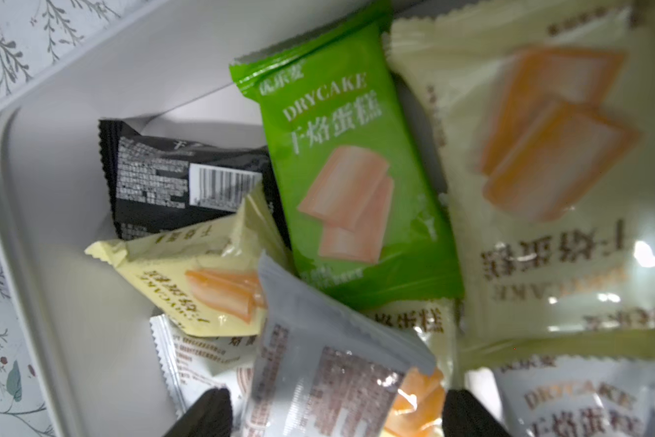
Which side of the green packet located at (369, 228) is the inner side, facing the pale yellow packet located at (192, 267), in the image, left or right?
left

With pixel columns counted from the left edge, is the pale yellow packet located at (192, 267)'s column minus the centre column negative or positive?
negative

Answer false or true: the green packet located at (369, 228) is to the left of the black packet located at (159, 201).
false

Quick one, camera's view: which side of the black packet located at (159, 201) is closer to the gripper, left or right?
right

